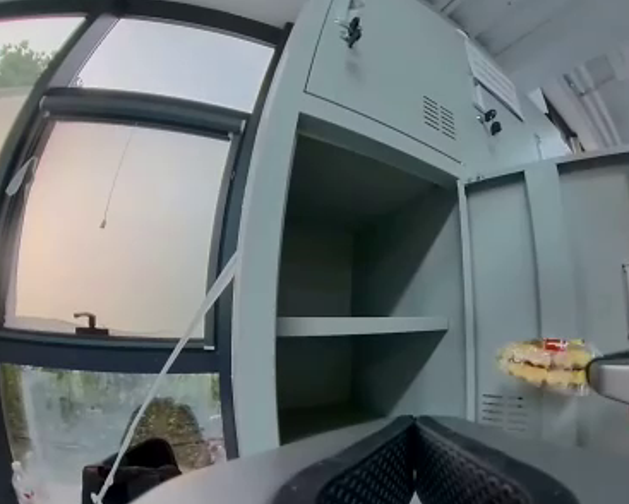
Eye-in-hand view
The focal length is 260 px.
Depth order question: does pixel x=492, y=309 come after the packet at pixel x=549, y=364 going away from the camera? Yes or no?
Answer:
yes
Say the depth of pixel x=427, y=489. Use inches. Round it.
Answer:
3
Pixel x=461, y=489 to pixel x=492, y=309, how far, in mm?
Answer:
286
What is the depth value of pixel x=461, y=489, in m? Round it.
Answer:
0.05
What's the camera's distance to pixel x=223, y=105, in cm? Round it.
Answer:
101
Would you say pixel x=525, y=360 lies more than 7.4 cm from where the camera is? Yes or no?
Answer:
yes
